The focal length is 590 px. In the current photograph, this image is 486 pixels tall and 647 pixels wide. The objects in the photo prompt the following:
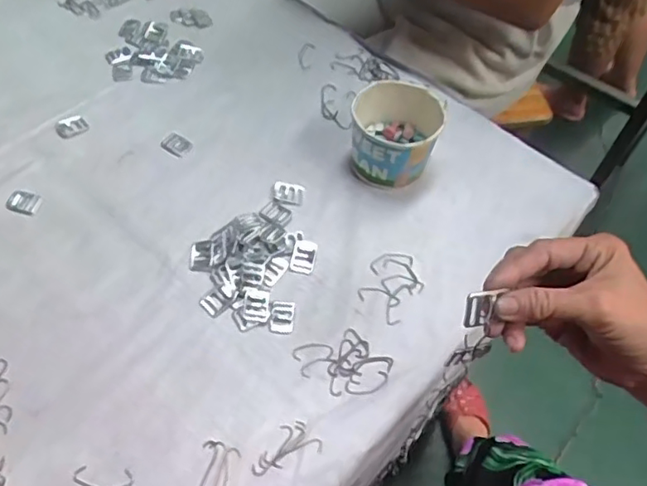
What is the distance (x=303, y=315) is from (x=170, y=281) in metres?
0.129

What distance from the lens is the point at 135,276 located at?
0.547m

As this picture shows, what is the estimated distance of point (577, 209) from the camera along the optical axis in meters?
0.632

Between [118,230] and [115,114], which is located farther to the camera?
[115,114]

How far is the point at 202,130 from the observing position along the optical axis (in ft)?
2.125

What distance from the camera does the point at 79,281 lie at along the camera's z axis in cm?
54.2

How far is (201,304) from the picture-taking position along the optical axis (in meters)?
0.532

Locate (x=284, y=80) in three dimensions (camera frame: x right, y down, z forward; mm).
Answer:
(-46, -193, 695)

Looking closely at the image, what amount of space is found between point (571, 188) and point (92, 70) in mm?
565

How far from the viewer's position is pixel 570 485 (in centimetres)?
64.9

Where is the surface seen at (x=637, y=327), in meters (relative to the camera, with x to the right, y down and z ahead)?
(0.173, 0.046, 0.324)

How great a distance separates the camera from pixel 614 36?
2236 mm

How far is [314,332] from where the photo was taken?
1.712 feet

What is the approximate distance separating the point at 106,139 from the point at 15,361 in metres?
0.254

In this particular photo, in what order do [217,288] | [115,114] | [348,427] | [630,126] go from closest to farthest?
1. [348,427]
2. [217,288]
3. [115,114]
4. [630,126]

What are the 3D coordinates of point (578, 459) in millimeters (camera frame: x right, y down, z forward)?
(573, 487, 1318)

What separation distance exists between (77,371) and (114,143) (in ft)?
0.839

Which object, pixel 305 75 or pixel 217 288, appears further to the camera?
pixel 305 75

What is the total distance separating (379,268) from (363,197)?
8.9cm

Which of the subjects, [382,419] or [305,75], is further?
[305,75]

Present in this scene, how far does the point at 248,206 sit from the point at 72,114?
0.234m

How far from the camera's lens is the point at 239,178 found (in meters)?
0.636

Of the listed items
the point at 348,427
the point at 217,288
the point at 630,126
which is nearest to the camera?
the point at 348,427
